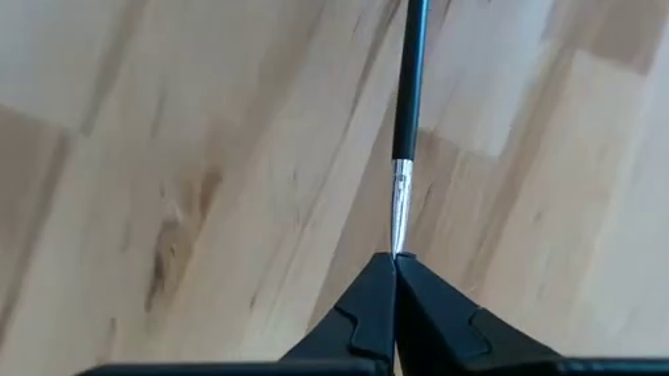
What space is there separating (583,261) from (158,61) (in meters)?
0.163

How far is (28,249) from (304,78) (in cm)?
10.5

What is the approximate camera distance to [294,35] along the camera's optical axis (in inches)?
5.88

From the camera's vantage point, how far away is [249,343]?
0.142 meters

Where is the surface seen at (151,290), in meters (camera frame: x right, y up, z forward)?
(-0.059, -0.033, 0.141)

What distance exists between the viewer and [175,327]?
14.1 cm

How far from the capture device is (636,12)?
0.511 ft

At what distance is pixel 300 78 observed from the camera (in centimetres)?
14.8

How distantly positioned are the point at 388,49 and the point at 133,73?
0.086 metres

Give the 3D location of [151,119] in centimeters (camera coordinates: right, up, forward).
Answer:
(-6.0, 2.2, 14.5)

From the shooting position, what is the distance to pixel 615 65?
154 mm

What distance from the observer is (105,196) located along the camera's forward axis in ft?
0.469

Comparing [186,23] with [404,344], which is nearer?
[404,344]

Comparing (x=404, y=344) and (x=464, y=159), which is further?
(x=464, y=159)

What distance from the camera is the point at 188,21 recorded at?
14.8cm

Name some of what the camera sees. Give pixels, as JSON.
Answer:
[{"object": "thin dark makeup brush", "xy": [410, 49]}]

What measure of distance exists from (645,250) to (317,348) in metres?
0.147
